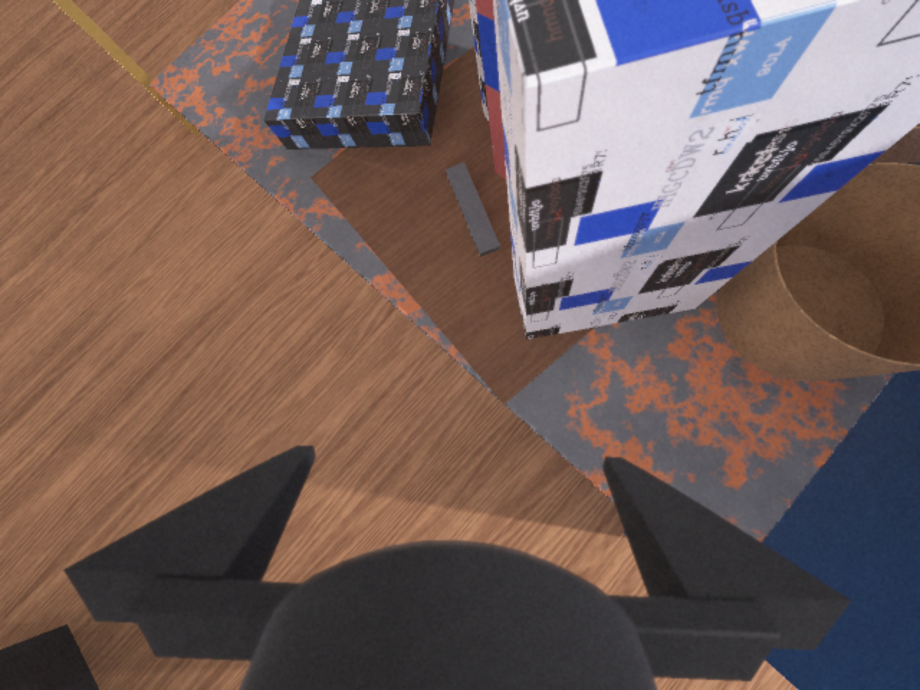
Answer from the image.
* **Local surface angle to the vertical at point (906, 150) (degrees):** 0
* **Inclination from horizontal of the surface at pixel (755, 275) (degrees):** 85
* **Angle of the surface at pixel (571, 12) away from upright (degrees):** 90
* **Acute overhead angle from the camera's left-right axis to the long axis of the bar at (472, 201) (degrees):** 71
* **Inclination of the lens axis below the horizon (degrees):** 72
